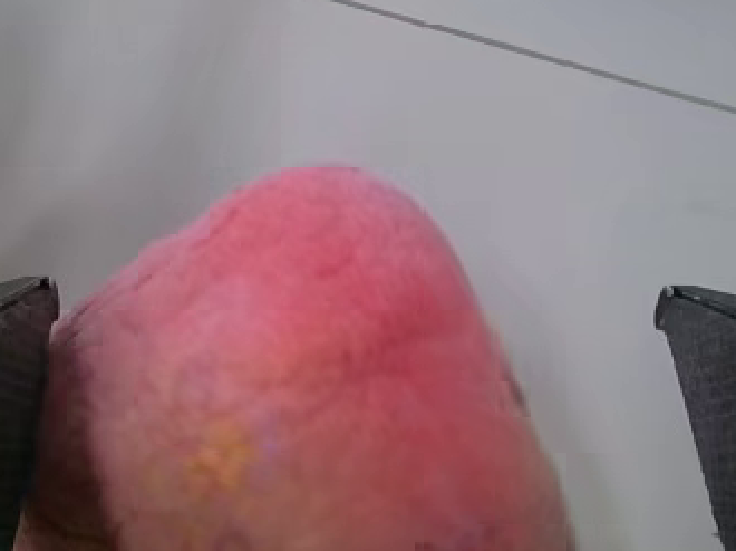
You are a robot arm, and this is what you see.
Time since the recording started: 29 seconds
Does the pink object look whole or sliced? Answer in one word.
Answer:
Whole
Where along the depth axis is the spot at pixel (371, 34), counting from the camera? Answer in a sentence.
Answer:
The spot at pixel (371, 34) appears at a camera distance of 21.5 cm.
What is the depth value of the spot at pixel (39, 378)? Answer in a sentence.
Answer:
The spot at pixel (39, 378) appears at a camera distance of 8.4 cm.
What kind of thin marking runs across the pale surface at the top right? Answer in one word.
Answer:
Line
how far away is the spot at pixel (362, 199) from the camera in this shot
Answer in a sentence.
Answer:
The z-distance from the camera to the spot at pixel (362, 199) is 9.3 cm.
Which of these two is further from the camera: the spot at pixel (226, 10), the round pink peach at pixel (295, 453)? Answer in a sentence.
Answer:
Looking at the spot at pixel (226, 10) and the round pink peach at pixel (295, 453), the one further back is the spot at pixel (226, 10).
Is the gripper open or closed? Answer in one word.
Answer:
Open
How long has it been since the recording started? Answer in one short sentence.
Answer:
It has been 29 seconds since the recording started.
